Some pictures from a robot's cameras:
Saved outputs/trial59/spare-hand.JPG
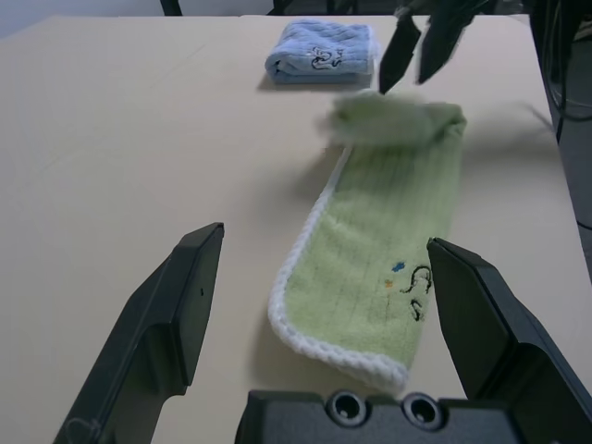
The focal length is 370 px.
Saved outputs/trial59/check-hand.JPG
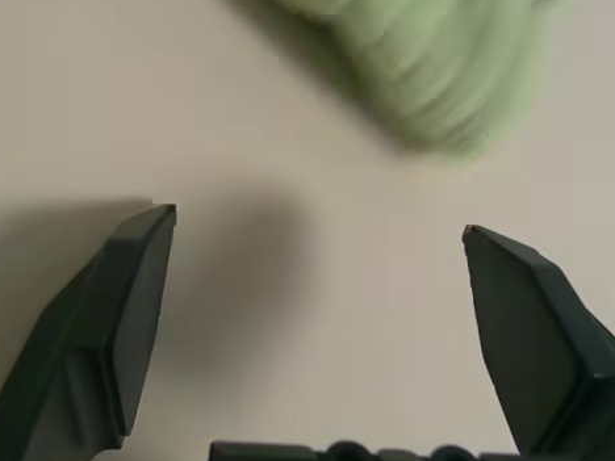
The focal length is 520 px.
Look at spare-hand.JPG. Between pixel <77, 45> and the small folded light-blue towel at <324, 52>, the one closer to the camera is the small folded light-blue towel at <324, 52>.
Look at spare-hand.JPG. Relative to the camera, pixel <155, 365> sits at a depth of 84 mm.
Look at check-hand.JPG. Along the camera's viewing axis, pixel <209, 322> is 157 mm out.
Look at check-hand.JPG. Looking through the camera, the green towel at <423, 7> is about 182 mm away.
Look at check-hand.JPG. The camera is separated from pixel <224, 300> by 161 mm.
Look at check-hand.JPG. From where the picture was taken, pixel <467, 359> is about 195 mm away.
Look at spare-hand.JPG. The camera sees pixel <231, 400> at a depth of 230 mm.
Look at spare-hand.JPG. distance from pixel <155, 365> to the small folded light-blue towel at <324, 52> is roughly 458 mm
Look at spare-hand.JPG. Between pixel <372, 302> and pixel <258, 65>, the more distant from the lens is pixel <258, 65>.
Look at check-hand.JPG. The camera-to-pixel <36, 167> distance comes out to 143 mm.
